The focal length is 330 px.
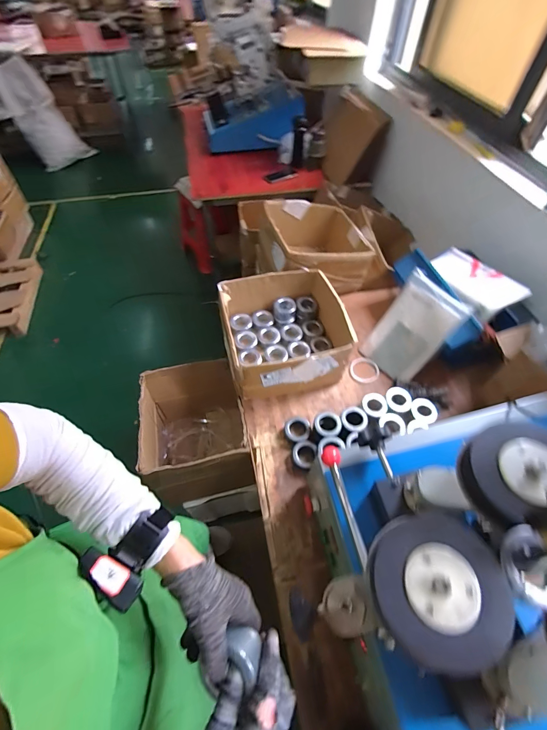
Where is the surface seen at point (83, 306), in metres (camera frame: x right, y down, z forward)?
(-1.176, -0.360, 2.028)

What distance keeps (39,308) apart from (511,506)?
2333 millimetres

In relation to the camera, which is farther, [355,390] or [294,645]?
[355,390]

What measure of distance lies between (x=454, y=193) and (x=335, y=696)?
1782mm

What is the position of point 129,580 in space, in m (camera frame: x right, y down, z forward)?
(-0.150, 0.223, 0.339)

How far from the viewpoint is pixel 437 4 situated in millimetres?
1377

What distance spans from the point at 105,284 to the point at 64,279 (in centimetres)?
23.2

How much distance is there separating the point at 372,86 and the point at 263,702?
2010mm

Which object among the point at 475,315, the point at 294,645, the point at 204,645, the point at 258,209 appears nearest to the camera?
the point at 204,645

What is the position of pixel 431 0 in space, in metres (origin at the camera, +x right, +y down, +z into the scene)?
(0.676, -1.555, 1.397)

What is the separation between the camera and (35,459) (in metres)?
0.318

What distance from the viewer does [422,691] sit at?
46.2 centimetres

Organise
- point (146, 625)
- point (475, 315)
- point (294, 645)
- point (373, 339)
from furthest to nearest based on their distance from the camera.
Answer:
point (373, 339) > point (475, 315) > point (294, 645) > point (146, 625)

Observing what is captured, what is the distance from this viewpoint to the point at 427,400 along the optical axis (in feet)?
2.969

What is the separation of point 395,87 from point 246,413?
154.8 centimetres

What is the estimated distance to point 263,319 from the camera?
1053mm

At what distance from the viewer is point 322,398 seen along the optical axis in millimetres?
944

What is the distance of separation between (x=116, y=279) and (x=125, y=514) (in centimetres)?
217.3

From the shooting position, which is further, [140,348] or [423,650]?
[140,348]

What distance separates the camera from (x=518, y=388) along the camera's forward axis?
83.8 cm

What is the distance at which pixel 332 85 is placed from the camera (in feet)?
5.130

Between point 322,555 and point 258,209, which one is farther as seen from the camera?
point 258,209

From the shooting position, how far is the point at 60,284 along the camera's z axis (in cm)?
205.7
